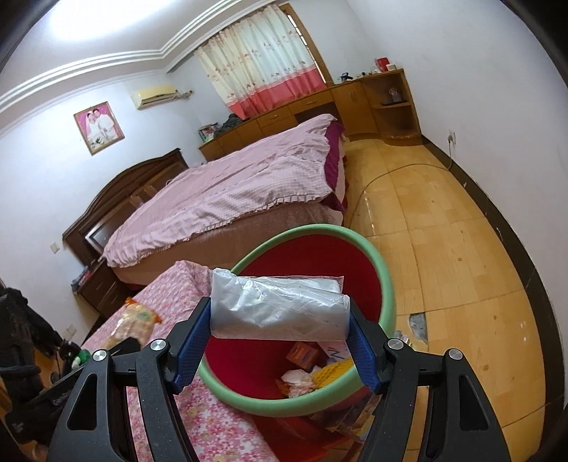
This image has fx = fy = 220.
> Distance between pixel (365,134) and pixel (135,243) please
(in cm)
They're about 273.4 cm apart.
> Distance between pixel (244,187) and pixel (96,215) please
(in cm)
They're about 194.9 cm apart.
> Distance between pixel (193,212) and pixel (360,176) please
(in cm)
They're about 136.6 cm apart.
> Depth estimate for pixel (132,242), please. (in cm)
It's 138.2 cm away.
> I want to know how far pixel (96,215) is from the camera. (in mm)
Roughly 1699 mm from the viewpoint.
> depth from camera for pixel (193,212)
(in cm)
Estimated at 104.5 cm.
